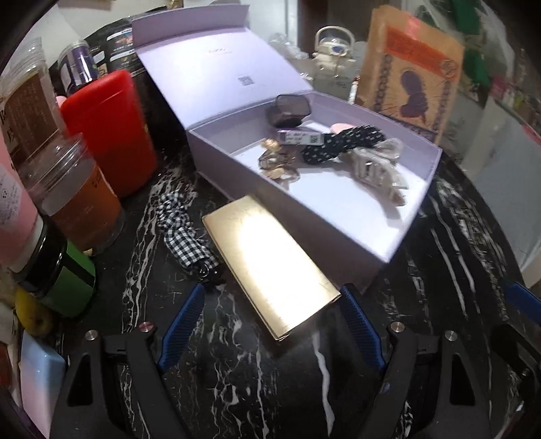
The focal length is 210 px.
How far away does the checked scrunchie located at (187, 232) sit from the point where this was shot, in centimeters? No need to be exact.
Approximately 15 cm.
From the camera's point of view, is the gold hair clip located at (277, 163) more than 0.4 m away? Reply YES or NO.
NO
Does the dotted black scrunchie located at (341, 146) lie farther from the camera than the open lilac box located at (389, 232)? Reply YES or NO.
YES
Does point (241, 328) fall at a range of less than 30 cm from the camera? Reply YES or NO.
YES
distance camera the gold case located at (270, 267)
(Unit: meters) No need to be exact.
Its depth is about 0.12 m.
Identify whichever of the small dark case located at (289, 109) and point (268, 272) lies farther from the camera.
The small dark case located at (289, 109) is farther.
